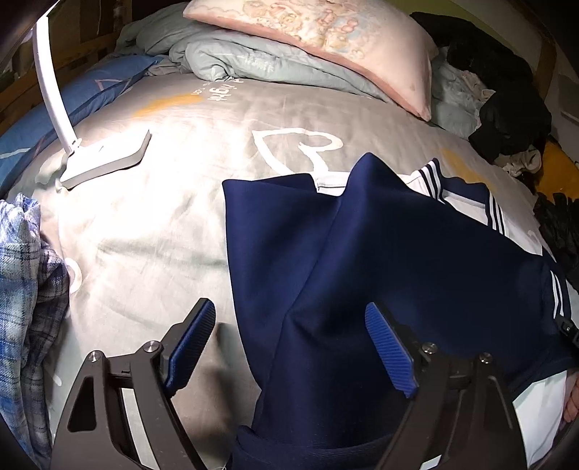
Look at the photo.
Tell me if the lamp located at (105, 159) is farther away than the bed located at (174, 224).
Yes
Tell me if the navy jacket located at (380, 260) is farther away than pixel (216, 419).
Yes
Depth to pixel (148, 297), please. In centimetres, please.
Roughly 11.6 cm
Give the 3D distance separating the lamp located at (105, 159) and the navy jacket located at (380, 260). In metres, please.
Roughly 0.292 m
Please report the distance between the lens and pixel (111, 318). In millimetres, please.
Roughly 101 mm
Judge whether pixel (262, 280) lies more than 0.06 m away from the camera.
Yes
